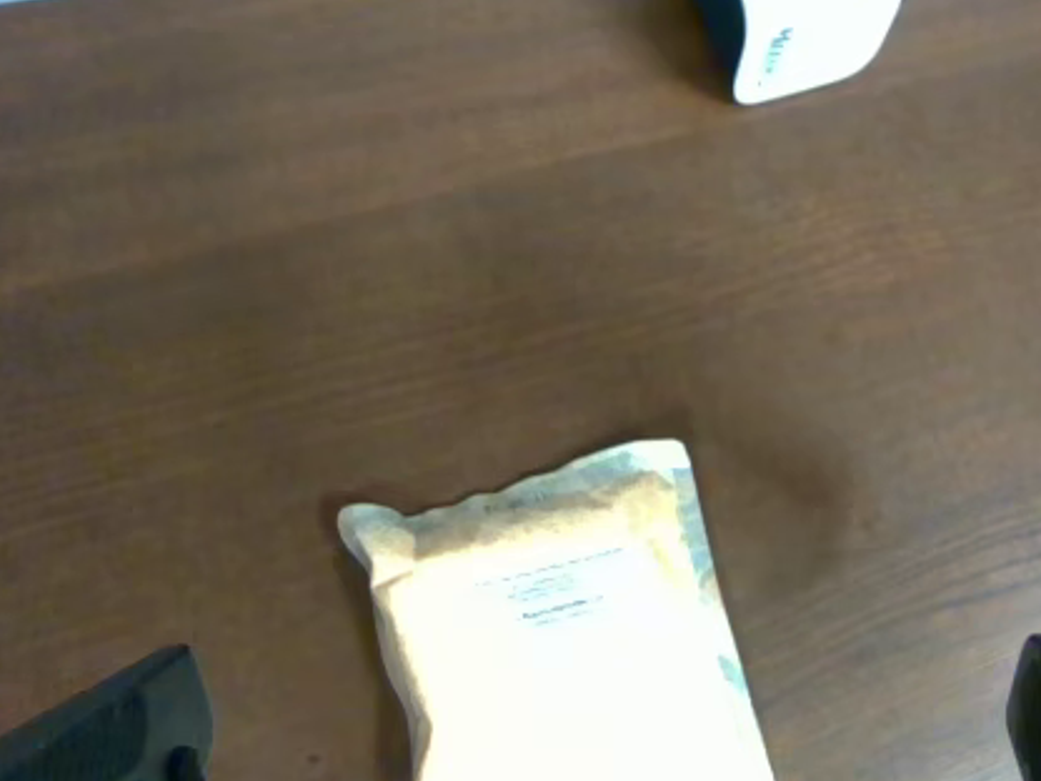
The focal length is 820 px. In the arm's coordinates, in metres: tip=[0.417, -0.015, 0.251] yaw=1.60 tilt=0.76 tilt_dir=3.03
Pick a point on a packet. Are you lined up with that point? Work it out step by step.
Packet: pixel (554, 627)
Where the gripper would land if it went straight down: (530, 657)
Error right in the image ≈ 0.009 m
Error up in the image ≈ 0.012 m
Image right, in the arm's axes = (cos(yaw), sin(yaw)) = (cos(1.60), sin(1.60)) = (-0.029, 1.000)
Image up, in the arm's axes = (-sin(yaw), cos(yaw)) = (-1.000, -0.029)
Move = error right × image right + error up × image up = 0.009 × (-0.029, 1.000) + 0.012 × (-1.000, -0.029) = (-0.012, 0.009) m
Target = tip + move = (0.417, -0.015) + (-0.012, 0.009) = (0.405, -0.006) m
Distance to move = √((-0.012)² + 0.009²) = 0.015 m
Lined up (within 0.02 m)? 0.015 < 0.02, so yes
